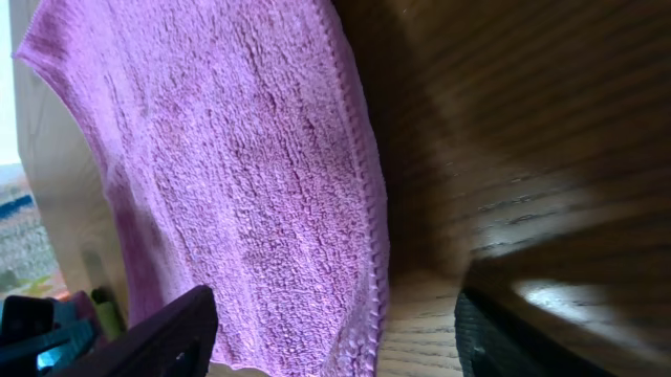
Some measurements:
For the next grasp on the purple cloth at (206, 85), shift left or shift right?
My answer: left.
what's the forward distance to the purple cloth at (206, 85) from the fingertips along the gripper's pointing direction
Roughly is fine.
9 centimeters forward.
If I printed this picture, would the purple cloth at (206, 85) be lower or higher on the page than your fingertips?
In the picture, the purple cloth at (206, 85) appears higher than the fingertips.
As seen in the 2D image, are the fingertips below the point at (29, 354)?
No.
